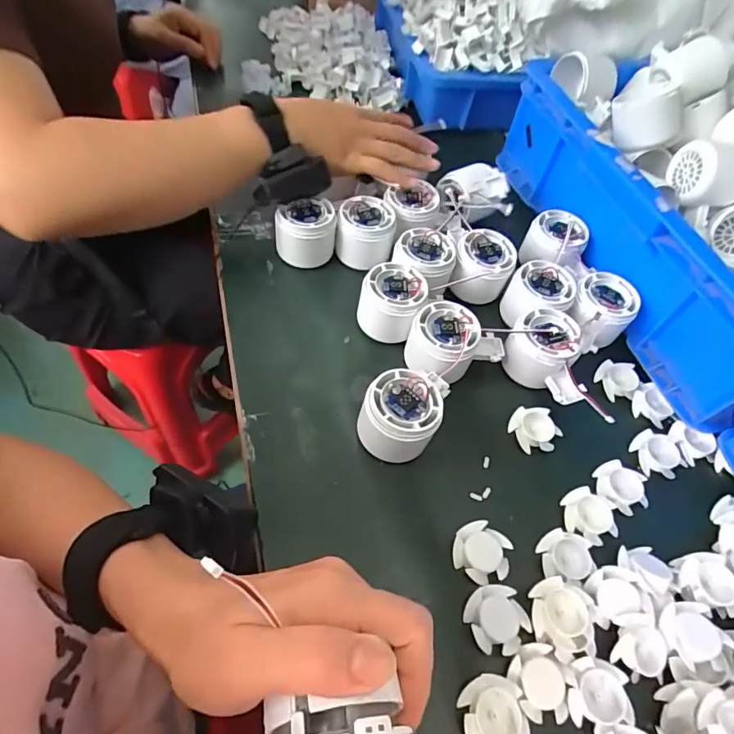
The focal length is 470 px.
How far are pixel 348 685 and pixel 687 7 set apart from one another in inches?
30.17

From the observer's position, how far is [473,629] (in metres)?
0.308

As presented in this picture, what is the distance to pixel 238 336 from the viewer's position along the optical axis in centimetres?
41.9

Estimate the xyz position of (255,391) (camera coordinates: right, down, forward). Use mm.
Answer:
(-93, 21, 390)

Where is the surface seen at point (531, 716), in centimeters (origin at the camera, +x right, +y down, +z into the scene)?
(10.0, 21.3, 28.7)

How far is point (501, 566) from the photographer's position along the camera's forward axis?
0.332 m

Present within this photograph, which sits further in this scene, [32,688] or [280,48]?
[280,48]

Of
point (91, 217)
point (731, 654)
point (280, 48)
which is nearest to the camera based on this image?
point (731, 654)

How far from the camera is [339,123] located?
480 millimetres

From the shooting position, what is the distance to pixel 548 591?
0.317 metres

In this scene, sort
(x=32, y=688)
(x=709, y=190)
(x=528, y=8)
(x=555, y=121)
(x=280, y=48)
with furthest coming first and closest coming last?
(x=280, y=48), (x=528, y=8), (x=555, y=121), (x=709, y=190), (x=32, y=688)

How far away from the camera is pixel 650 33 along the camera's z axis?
57.1cm

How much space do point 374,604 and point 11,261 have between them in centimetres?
64.9

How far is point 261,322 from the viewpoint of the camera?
16.94 inches

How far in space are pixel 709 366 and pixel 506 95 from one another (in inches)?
17.30

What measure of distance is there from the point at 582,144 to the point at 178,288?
1.662 ft

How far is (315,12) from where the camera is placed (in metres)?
0.738

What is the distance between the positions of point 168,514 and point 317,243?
0.283 m

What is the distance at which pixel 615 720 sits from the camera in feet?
0.941

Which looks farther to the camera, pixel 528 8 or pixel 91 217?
pixel 528 8

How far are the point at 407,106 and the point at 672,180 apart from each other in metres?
0.350

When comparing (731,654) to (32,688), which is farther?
(731,654)

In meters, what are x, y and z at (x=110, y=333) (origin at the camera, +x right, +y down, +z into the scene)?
(-0.363, -0.048, 0.666)
